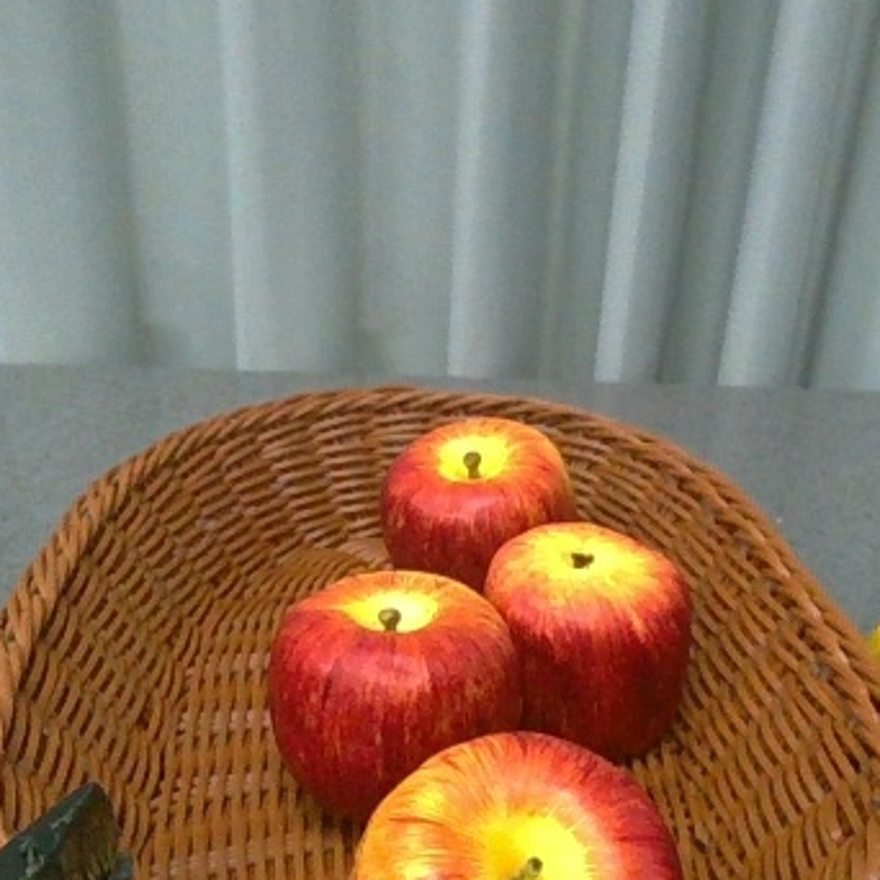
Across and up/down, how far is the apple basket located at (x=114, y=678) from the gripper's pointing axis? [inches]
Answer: left 4.3 inches, then down 4.5 inches
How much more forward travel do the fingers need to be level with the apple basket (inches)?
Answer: 7.3 inches
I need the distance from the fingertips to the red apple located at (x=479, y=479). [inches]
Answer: 10.2 inches
